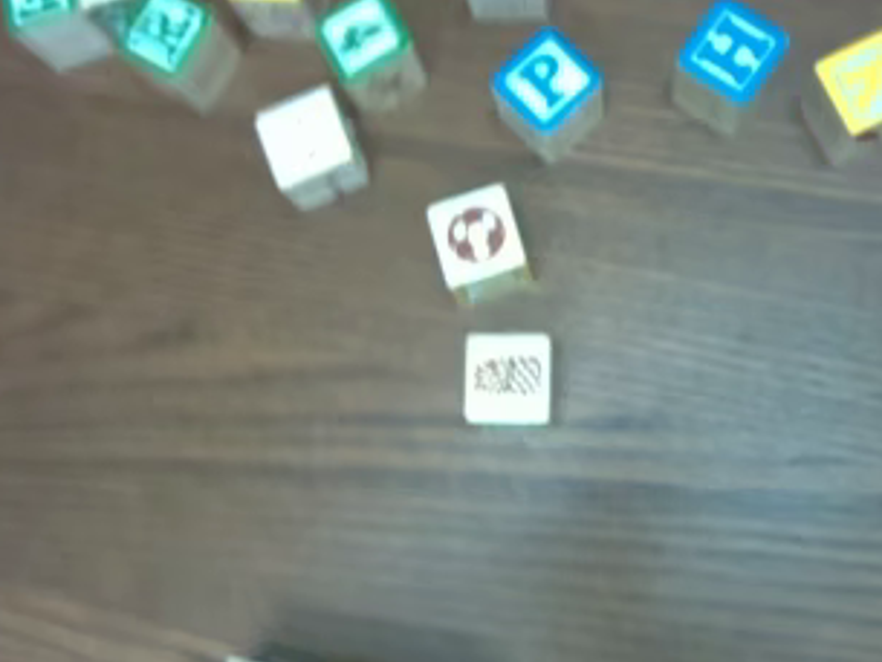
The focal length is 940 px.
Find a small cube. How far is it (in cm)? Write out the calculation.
Pixel: (733, 53)
Endpoints: (689, 43), (762, 89)
Span in the image = √((762 - 689)² + (89 - 43)²) = 86 px
Actual span ≈ 3.1 cm
Distance from the camera = focal length × actual span / span in the image = 940 × 3.1 / 86 = 33.9 cm
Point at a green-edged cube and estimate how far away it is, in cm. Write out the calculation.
Pixel: (365, 39)
Endpoints: (334, 71), (409, 34)
Span in the image = √((409 - 334)² + (71 - 34)²) = 84 px
Actual span ≈ 3.1 cm
Distance from the camera = focal length × actual span / span in the image = 940 × 3.1 / 84 = 34.7 cm
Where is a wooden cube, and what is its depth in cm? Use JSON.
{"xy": [866, 93], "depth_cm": 32.3}
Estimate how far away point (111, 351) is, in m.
0.383
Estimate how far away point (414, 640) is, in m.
0.358
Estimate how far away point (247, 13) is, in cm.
36.4
